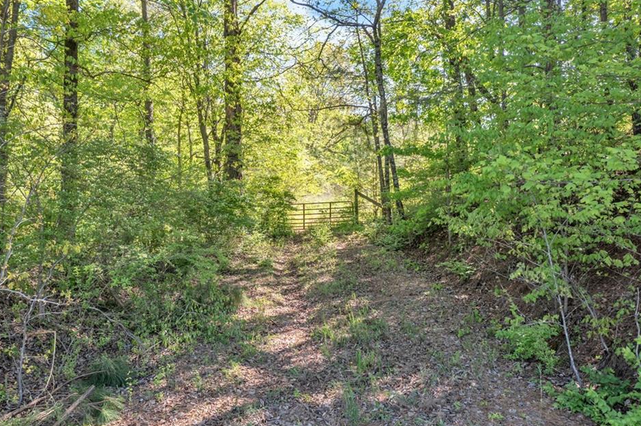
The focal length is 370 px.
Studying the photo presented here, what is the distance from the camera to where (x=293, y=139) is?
13.3m

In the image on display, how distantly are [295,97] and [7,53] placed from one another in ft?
28.0

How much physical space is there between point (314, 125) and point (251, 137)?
5085 millimetres

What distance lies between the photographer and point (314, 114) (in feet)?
51.0

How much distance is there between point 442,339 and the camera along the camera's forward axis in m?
5.66

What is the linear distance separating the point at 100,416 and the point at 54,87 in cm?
572

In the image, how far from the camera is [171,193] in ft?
21.2

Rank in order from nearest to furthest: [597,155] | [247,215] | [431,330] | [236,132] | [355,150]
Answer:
1. [597,155]
2. [431,330]
3. [247,215]
4. [236,132]
5. [355,150]

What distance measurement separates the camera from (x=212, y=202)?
7.98 metres

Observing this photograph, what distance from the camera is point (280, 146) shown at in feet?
41.2

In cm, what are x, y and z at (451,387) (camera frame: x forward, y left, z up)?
(448, -160, -214)

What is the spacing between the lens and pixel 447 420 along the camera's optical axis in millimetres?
3946

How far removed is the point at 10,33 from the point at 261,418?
21.6ft

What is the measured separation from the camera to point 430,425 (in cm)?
389

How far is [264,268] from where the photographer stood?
9.95m

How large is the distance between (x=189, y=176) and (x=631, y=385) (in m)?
7.20

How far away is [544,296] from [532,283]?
826 mm

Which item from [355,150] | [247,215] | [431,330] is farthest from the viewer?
[355,150]

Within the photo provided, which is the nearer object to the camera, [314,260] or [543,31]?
[543,31]

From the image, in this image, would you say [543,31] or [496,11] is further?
[496,11]

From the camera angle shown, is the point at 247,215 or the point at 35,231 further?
the point at 247,215

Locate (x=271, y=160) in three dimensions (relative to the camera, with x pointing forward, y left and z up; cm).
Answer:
(1239, 168, 178)

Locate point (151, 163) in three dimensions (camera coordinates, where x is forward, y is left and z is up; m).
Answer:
(6.23, 2.89, 0.85)
